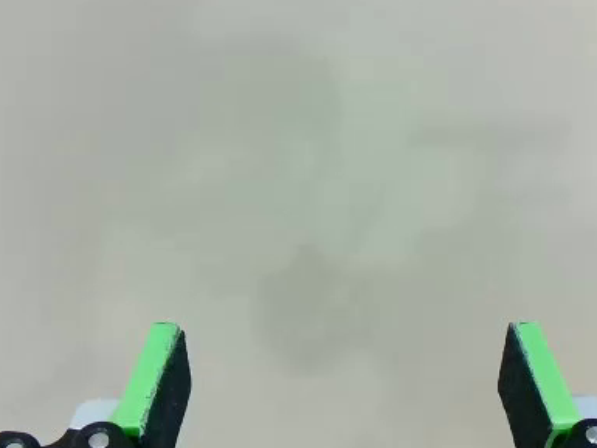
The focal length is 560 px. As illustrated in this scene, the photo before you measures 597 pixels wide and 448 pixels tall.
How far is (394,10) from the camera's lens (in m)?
0.277

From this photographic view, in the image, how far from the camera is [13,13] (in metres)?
0.252

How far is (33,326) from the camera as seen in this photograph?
9.67 inches

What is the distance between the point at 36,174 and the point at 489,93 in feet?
0.768

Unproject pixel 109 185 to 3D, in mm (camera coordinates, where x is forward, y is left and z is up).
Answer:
(254, 89, 17)

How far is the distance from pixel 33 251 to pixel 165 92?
0.327 ft

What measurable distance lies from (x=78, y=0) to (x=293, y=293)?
0.183 metres

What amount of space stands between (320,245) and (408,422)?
3.91 inches

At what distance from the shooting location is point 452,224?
274mm

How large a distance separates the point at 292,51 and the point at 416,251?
0.116 meters

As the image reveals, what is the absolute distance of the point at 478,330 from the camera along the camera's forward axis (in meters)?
0.272

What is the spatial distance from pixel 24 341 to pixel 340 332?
15.3 cm

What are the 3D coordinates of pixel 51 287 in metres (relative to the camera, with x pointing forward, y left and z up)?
(0.248, 0.117, -0.031)

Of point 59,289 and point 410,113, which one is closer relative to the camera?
point 59,289

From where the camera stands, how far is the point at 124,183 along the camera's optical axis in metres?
0.255

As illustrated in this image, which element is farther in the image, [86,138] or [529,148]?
[529,148]

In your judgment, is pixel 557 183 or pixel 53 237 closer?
pixel 53 237

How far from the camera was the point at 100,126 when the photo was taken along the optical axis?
255 millimetres

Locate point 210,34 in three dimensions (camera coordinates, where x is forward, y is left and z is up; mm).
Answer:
(264, 44, 93)

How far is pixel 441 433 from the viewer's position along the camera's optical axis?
267 millimetres

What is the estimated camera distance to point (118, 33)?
0.848 ft
